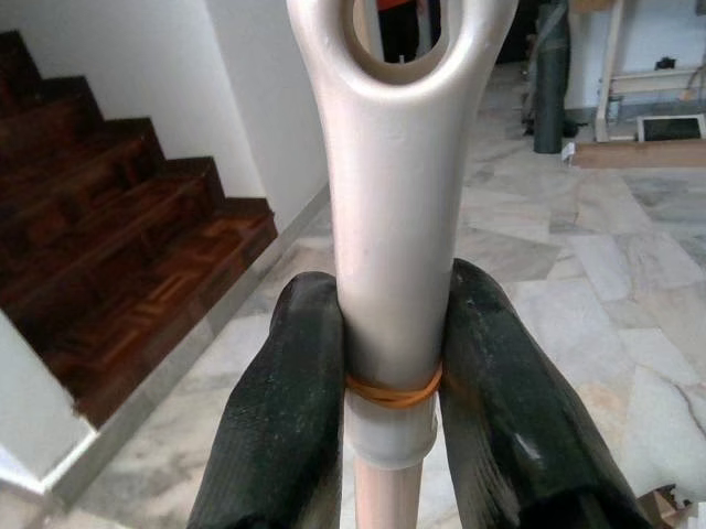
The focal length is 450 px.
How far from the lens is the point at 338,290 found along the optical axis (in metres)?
0.080

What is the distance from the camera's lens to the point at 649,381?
1001mm

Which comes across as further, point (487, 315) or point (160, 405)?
point (160, 405)

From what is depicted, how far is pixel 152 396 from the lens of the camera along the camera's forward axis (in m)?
1.191

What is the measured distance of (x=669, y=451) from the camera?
2.865ft

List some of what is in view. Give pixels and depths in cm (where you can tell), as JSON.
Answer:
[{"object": "glossy cream plastic broom handle", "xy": [394, 220], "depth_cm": 7.2}, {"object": "orange rubber band", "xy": [394, 398]}]

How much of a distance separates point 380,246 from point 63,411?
1.171m

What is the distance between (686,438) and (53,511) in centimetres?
135.2

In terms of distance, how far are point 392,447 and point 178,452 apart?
113.6 centimetres

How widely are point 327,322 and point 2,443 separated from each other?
1.132 metres

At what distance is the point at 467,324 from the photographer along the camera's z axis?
8.0 centimetres

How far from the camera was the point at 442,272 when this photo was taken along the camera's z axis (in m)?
0.077

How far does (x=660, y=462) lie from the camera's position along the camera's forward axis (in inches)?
33.82

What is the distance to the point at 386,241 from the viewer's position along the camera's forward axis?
7.3cm

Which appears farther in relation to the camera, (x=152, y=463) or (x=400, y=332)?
(x=152, y=463)

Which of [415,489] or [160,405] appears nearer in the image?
[415,489]

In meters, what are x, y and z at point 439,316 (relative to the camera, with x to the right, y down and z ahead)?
(0.015, 0.010, 0.081)

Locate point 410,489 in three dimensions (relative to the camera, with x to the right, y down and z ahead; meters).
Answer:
(0.015, 0.062, 0.122)
